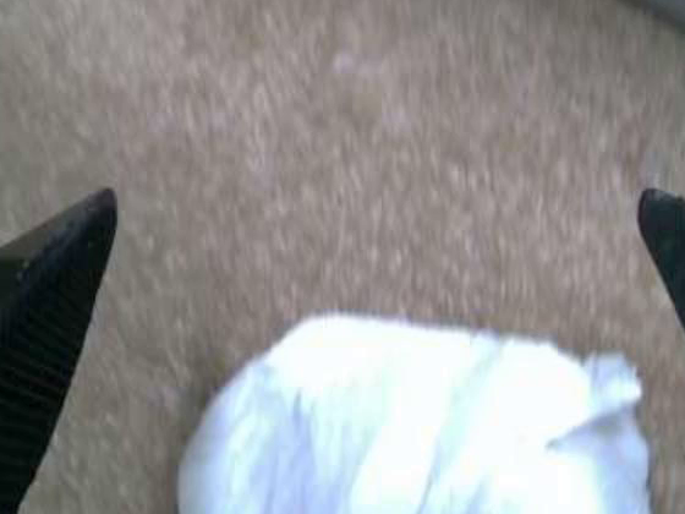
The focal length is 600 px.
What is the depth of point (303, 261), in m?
0.209
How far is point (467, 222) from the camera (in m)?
0.213
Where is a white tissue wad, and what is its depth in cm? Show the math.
Pixel: (378, 455)
Edges: (185, 453), (647, 453)
Span in pixels = 647 - 185 = 462 px
True span ≈ 14.7 cm
Depth = focal length × true span / span in pixels = 600 × 14.7 / 462 = 19.1 cm
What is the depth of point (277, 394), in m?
0.190
